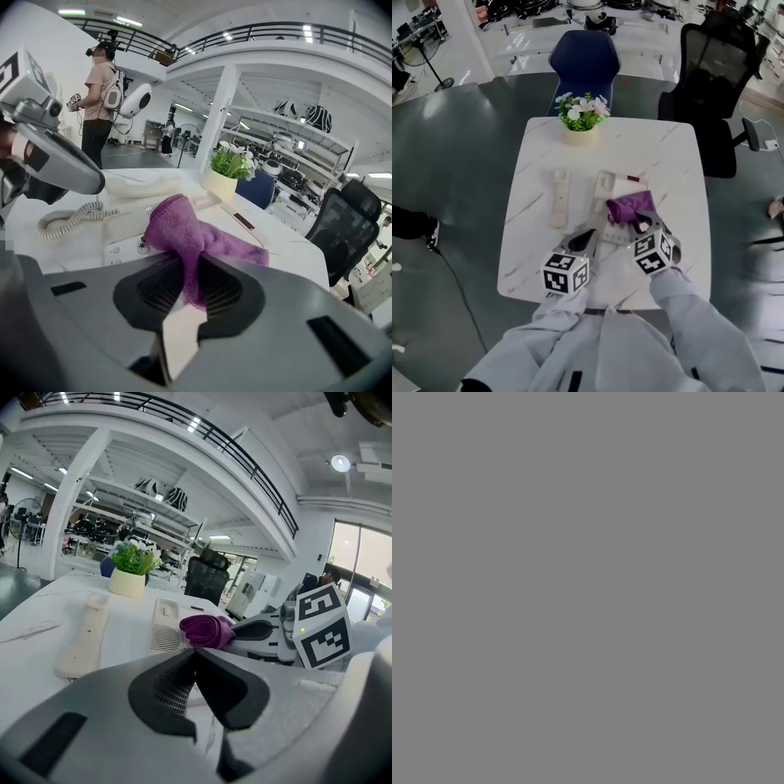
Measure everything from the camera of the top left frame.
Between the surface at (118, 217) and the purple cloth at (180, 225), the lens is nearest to the purple cloth at (180, 225).
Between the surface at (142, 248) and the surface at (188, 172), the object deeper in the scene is the surface at (188, 172).
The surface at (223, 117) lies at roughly 1758 millimeters from the camera.
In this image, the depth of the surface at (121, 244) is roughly 126 millimeters.
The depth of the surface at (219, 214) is 187 millimeters.
